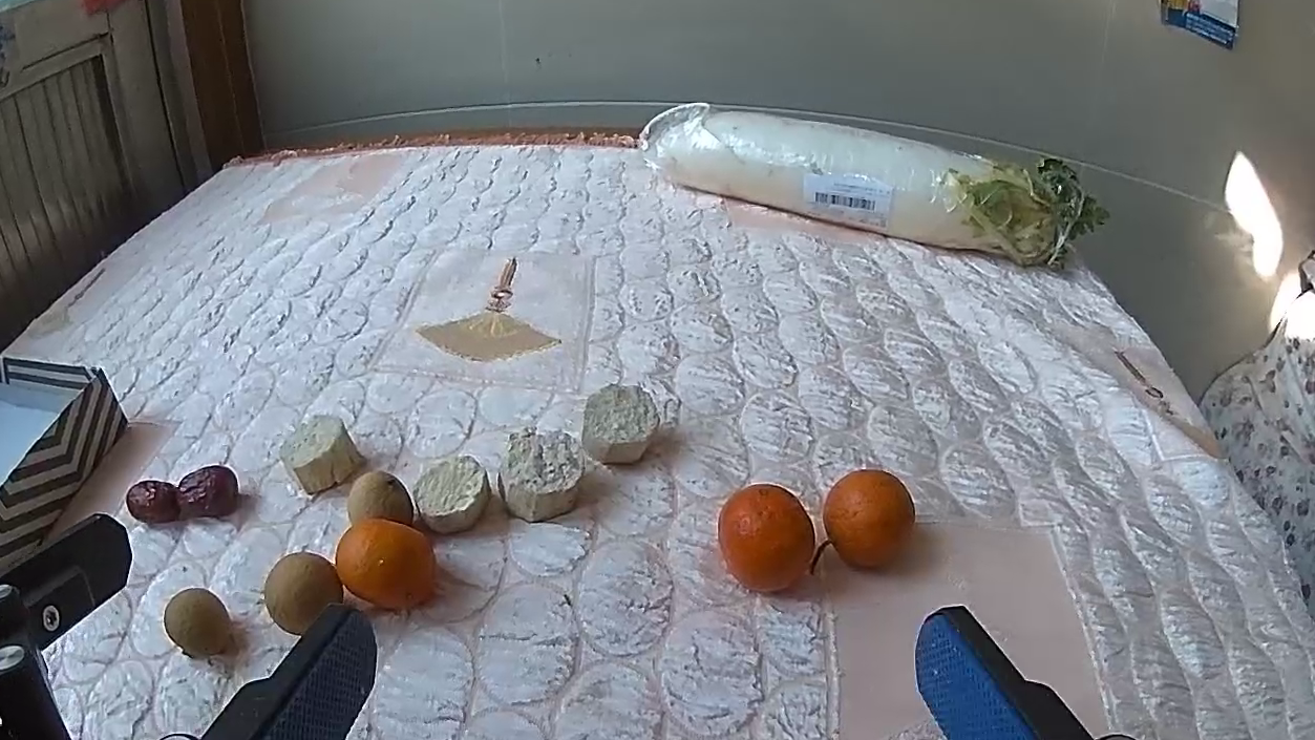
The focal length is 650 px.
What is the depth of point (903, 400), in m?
0.284
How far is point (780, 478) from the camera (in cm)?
24.6
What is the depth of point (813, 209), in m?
0.416
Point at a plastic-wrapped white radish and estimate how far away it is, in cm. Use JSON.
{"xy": [906, 188], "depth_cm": 37.7}
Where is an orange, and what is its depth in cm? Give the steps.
Position in the image: (766, 538)
Opposite edges: (766, 484), (766, 592)
Size in pixels = 592 − 484 = 108 px
Real size ≈ 3.4 cm
Distance = focal length × real size ÷ size in pixels = 650 × 3.4 ÷ 108 = 20.5 cm
